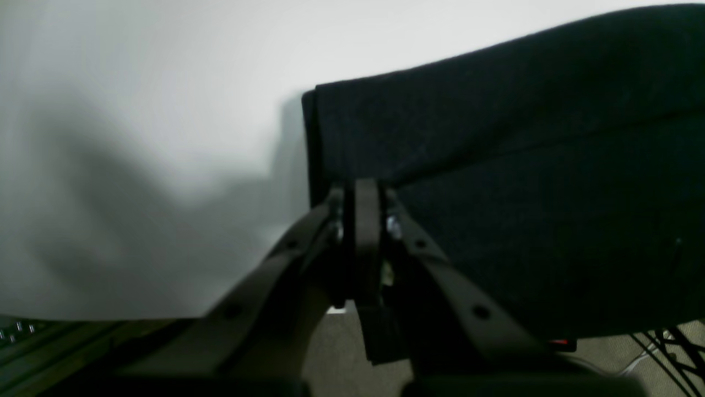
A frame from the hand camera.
* **camera proximity point (568,269) vs the white bench at (137,138):** point (568,269)
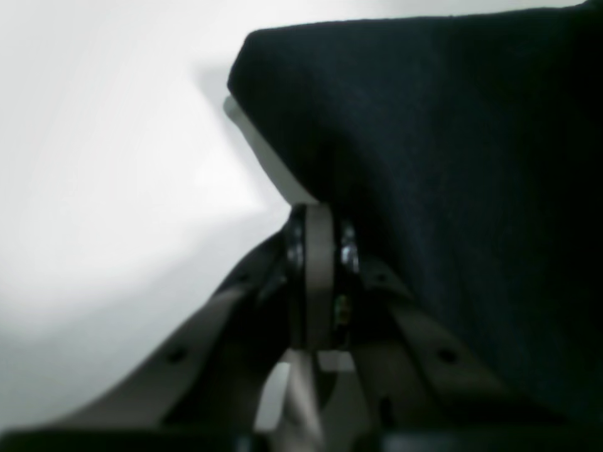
* **camera proximity the cloth at (502,189) vs point (291,268):** point (291,268)
